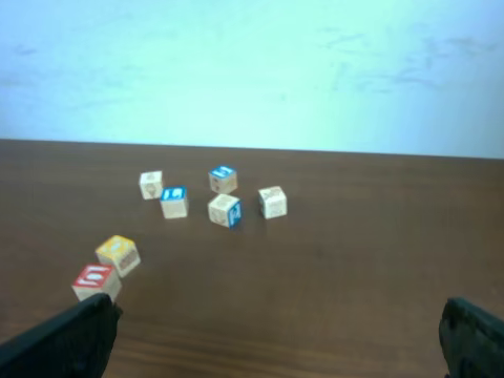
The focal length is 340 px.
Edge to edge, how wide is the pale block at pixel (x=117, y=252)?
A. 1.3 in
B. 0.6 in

A. 1.3 in

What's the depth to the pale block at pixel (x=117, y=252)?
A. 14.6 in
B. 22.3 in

A. 14.6 in

